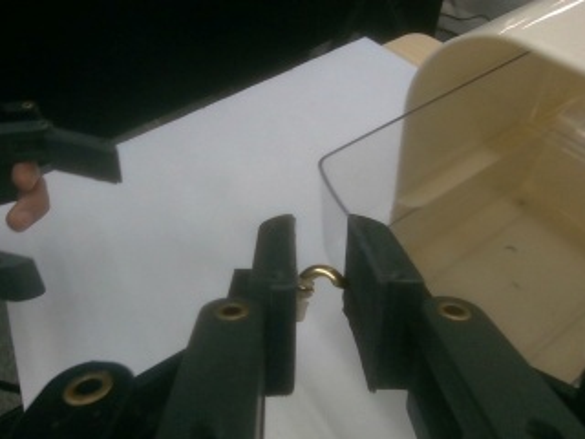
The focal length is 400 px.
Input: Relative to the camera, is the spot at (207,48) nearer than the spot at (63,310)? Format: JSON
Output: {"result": false}
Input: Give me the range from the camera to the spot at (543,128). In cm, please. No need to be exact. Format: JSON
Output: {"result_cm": 26}
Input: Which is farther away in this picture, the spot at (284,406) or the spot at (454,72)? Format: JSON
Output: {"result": "spot at (284,406)"}
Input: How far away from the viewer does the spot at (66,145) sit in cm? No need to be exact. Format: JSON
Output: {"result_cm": 21}
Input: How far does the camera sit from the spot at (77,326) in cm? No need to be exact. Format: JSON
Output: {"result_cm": 31}
